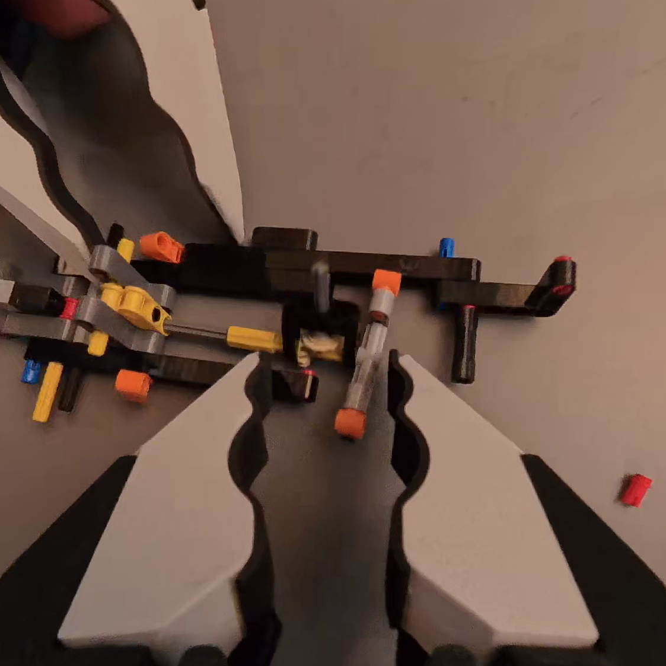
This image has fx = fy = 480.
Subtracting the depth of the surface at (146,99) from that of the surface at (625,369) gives -4 centimeters.
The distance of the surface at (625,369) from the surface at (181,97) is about 16 centimeters.
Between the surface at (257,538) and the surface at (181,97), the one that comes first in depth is the surface at (257,538).
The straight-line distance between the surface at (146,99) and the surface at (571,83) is 16 centimeters.
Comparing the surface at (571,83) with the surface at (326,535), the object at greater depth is the surface at (571,83).
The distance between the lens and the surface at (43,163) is 14 centimeters.
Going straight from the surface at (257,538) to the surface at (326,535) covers 9 centimeters.
